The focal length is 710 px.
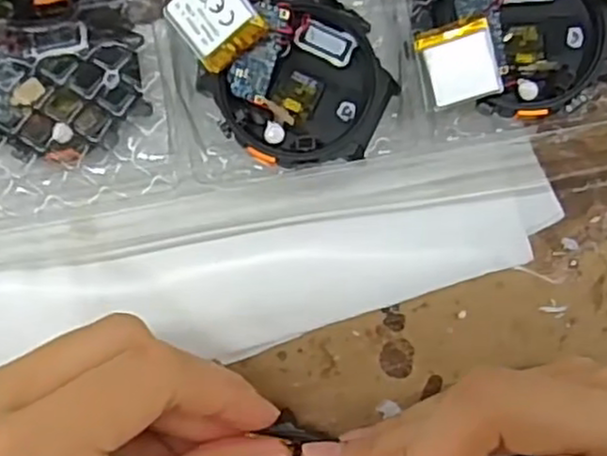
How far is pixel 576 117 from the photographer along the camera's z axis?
220 millimetres

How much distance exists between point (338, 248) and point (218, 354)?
0.173ft

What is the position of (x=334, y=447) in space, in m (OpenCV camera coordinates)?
(0.009, 0.064, 0.206)

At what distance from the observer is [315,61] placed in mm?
222

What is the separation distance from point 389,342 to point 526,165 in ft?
0.252

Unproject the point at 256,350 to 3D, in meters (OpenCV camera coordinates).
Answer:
(-0.015, 0.041, 0.236)

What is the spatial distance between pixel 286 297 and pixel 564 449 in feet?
0.342

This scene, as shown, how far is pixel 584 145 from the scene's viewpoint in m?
0.243

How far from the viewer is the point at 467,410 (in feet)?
0.538

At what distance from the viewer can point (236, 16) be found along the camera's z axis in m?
0.208

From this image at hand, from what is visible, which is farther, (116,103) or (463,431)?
(116,103)

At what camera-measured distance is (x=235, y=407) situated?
0.195m

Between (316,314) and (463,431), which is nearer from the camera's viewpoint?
(463,431)

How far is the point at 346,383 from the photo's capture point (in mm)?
234

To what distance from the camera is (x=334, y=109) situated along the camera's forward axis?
0.220 metres

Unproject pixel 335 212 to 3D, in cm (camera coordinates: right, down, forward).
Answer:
(1.2, -0.5, 24.1)

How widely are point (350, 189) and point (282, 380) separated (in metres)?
0.067

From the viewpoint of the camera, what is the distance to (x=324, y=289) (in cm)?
23.6

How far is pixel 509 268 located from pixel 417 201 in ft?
0.127
